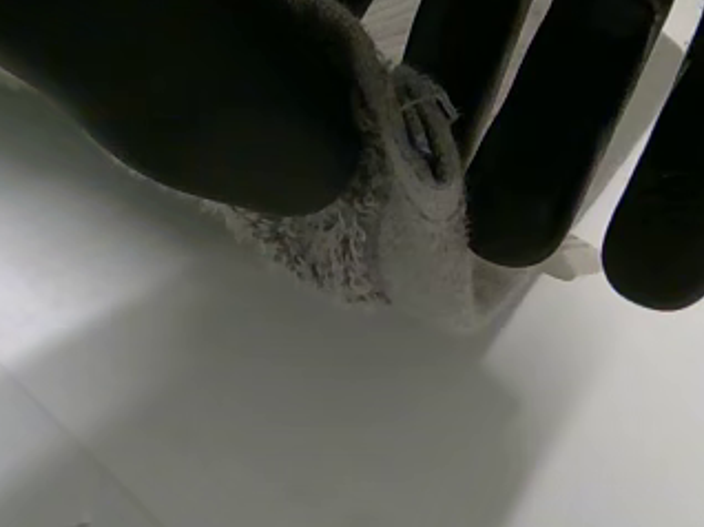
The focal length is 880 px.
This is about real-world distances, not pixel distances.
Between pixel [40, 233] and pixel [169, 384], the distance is 0.04 m.
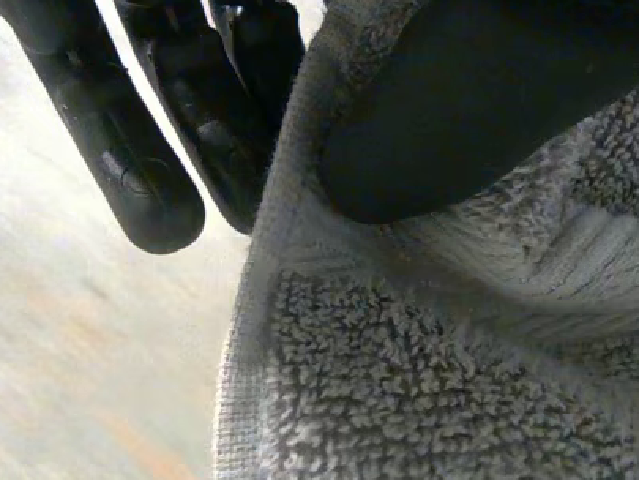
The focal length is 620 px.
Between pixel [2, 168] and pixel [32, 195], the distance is 0.05 m.
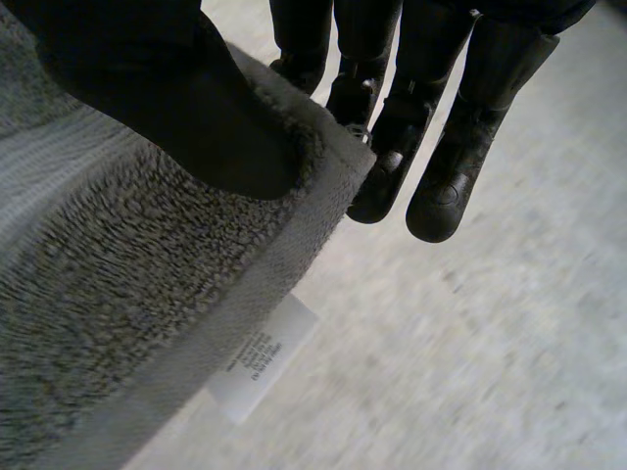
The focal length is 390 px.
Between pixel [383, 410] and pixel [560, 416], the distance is 0.27 m.
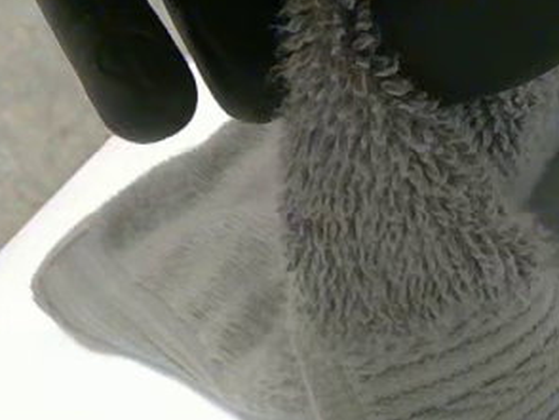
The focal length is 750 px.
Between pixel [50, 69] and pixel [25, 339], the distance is 0.24 m.
